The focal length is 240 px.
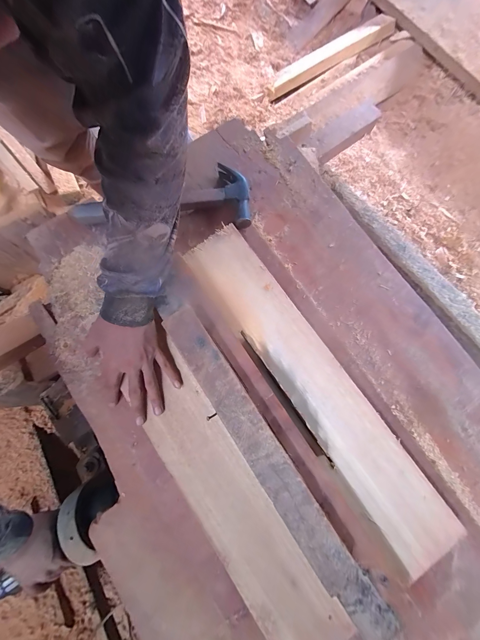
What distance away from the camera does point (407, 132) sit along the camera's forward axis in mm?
1143

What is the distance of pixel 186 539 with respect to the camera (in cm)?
35.0

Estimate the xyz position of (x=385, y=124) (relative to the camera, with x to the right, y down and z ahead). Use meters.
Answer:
(0.701, -0.937, 1.145)

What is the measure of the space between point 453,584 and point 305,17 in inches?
89.78

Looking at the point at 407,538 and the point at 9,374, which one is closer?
the point at 407,538

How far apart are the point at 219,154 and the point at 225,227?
0.190 m

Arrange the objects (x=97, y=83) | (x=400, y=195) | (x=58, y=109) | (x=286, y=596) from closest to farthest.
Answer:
(x=97, y=83), (x=286, y=596), (x=58, y=109), (x=400, y=195)

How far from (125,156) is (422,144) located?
1.517 m

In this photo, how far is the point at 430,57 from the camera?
3.584 feet

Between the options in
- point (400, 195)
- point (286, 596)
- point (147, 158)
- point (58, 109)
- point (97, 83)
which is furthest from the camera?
point (400, 195)

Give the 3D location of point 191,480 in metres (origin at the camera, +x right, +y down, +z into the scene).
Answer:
(-0.071, 0.237, 0.352)

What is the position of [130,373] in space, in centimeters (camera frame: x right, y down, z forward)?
(-16.4, 8.0, 35.6)

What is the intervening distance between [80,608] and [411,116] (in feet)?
6.632

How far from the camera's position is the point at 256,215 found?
452mm

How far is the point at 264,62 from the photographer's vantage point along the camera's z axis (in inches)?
53.60

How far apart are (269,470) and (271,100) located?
1.623 meters

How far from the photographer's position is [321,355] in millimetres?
384

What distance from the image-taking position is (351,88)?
113.0 cm

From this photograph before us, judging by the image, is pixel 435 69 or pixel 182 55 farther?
pixel 435 69

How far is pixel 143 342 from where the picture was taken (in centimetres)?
35.9

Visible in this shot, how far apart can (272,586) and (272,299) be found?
40.7cm

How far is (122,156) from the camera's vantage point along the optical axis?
198 mm

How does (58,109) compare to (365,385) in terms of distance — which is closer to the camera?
(365,385)
